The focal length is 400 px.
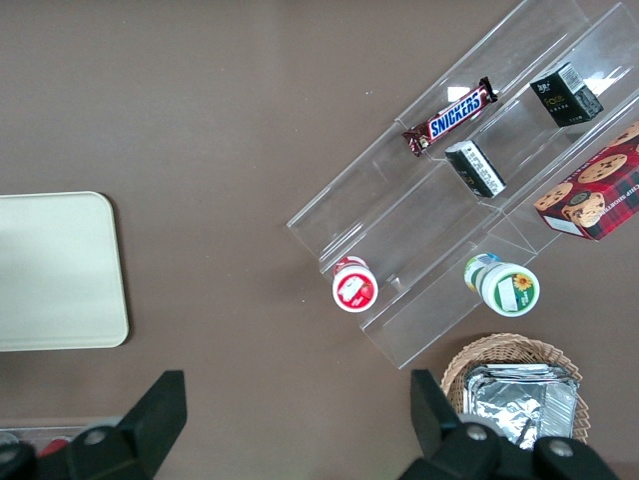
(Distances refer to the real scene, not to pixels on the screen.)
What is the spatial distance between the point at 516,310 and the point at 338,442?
44.6 centimetres

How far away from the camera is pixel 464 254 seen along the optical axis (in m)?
0.599

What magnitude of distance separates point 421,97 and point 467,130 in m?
0.083

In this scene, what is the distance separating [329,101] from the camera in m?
0.595

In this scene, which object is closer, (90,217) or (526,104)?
(526,104)

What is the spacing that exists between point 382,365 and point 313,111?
0.425 metres

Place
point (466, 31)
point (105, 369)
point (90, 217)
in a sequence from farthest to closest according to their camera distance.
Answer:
1. point (105, 369)
2. point (90, 217)
3. point (466, 31)

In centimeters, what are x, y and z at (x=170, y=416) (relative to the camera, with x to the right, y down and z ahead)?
(-5.0, 5.7, 12.8)

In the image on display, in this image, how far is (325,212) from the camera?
0.623m

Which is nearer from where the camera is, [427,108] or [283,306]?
[427,108]

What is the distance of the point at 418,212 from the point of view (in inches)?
24.50

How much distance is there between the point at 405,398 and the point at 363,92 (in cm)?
50.0

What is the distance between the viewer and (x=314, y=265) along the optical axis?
0.639 metres

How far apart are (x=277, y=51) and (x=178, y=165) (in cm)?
22.7

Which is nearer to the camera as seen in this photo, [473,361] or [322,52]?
[322,52]

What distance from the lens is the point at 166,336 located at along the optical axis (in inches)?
26.03

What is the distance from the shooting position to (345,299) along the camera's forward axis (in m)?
0.445

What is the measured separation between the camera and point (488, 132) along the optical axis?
23.35 inches

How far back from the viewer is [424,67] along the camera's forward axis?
1.917 feet

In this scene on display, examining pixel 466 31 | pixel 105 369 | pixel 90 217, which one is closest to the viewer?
pixel 466 31

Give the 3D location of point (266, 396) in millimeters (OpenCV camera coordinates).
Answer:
(-101, 271, 674)

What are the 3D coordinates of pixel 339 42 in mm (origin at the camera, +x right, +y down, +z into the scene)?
(21, -284, 580)

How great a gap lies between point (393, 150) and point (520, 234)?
0.705 ft
